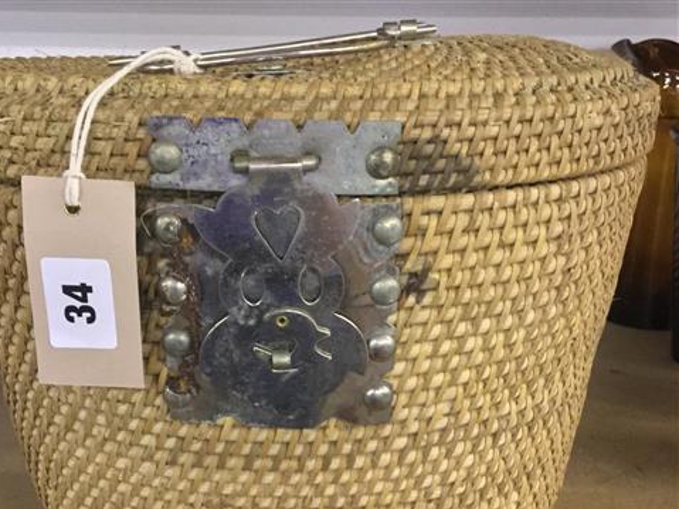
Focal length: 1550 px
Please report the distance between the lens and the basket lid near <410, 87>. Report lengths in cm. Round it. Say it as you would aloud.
fifty-two centimetres
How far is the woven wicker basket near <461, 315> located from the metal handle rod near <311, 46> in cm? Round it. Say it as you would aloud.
twelve centimetres
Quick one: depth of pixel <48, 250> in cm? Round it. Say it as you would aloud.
fifty-three centimetres
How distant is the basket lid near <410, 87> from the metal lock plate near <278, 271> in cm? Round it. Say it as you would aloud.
eight centimetres
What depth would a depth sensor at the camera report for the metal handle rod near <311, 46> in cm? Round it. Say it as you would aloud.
fifty-seven centimetres
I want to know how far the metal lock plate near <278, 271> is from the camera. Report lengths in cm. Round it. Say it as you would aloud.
fifty-three centimetres
